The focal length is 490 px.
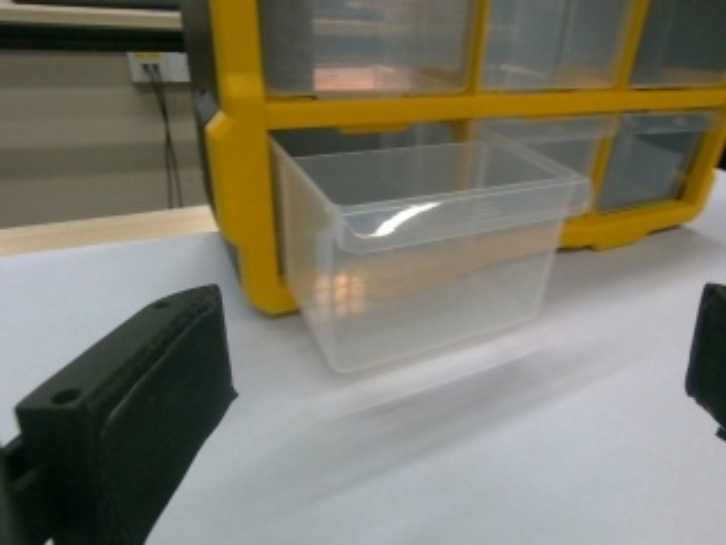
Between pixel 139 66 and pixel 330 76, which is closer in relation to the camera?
pixel 330 76

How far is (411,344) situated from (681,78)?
11.64 inches

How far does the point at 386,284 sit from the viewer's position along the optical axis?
21.7cm

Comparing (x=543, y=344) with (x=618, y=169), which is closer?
(x=543, y=344)

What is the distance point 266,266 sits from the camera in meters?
0.264

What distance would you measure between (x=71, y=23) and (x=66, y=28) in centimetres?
2.0

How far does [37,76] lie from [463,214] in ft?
4.820

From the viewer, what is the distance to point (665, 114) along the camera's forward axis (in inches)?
13.45

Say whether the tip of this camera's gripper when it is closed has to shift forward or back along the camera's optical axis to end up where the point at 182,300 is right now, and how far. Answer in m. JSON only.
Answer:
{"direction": "back", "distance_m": 0.025}

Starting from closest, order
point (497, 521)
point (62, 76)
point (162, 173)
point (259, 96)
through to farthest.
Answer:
1. point (497, 521)
2. point (259, 96)
3. point (62, 76)
4. point (162, 173)

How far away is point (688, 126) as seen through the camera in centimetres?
35.3

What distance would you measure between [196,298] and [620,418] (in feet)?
0.721

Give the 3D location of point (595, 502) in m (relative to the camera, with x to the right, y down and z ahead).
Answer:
(0.094, 0.094, 0.191)

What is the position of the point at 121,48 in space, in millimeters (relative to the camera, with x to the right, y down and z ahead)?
(-594, -554, 1272)

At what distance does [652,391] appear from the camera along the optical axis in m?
0.244

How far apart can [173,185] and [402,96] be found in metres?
1.411

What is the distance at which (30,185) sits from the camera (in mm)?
1407

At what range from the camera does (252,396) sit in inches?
9.37

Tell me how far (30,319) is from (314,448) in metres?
0.181

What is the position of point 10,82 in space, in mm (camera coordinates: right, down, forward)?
(-864, -467, 1292)

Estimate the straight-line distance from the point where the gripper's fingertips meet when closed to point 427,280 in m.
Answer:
0.113

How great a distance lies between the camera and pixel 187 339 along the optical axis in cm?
8.1

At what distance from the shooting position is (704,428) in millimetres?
224

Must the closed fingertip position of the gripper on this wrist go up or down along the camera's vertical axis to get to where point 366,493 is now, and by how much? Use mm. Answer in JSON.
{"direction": "down", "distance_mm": 80}

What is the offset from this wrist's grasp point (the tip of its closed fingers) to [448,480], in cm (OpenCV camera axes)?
(1.5, 7.8, 8.8)

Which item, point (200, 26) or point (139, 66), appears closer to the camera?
point (200, 26)

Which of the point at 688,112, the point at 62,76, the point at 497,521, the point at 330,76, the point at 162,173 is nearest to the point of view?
the point at 497,521
